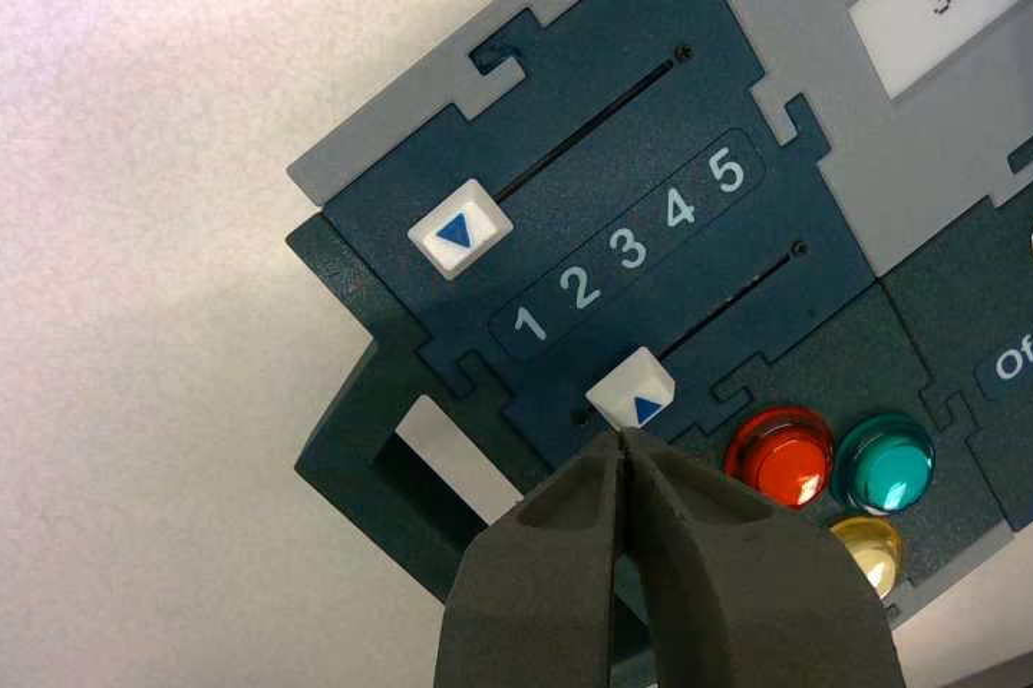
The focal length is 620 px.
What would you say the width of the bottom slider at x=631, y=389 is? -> 0.7 inches
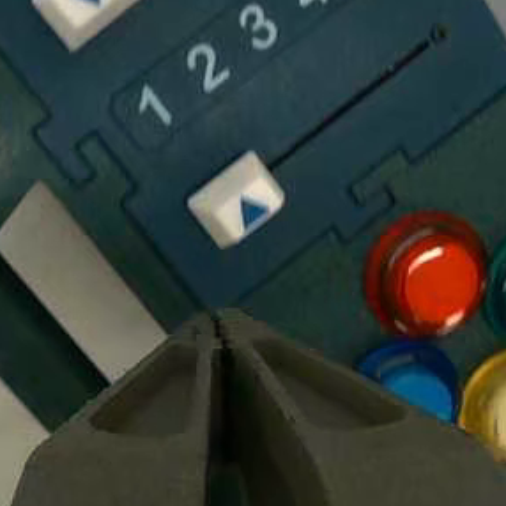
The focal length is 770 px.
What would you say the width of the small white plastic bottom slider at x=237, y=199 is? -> 0.8 inches
